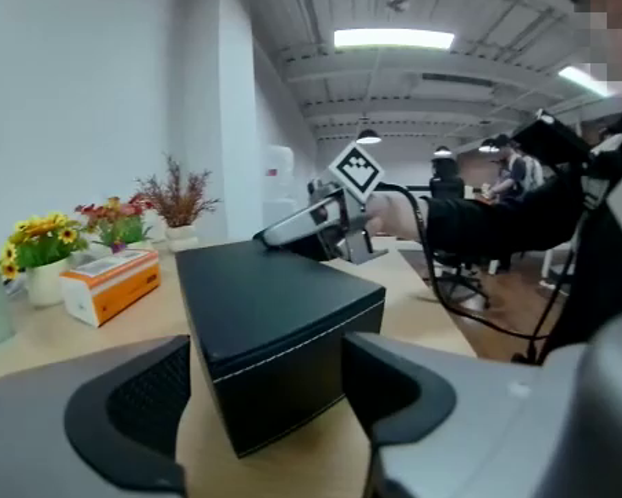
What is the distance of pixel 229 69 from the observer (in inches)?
36.63

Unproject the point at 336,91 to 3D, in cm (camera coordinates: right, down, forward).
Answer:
(60.7, -301.2, 345.1)

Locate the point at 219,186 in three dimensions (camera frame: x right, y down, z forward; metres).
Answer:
(-0.486, -0.342, 1.013)

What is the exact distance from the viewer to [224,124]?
0.96 meters

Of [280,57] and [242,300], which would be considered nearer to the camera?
[242,300]

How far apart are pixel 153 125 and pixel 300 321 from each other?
1167mm

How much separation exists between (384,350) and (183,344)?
2.94 inches

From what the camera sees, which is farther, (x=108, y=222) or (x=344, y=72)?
(x=344, y=72)

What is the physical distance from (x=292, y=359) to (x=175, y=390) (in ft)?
0.18

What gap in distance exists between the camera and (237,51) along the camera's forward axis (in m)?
0.99

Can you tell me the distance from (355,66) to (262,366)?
3.65 metres

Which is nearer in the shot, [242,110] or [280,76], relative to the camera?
[242,110]

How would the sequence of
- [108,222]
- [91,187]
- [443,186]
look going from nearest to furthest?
[108,222]
[91,187]
[443,186]

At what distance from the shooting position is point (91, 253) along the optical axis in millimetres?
288

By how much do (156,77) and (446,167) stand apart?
2.08 meters

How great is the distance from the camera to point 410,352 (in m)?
0.07

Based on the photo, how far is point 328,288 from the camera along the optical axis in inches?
5.62

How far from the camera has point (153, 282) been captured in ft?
1.00

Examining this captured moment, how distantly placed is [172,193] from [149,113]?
0.66 metres

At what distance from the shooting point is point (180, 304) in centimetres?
27.8

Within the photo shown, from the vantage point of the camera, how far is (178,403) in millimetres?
61

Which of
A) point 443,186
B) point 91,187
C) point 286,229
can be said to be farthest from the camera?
point 443,186

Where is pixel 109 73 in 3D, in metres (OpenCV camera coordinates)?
(-0.782, -0.732, 0.425)
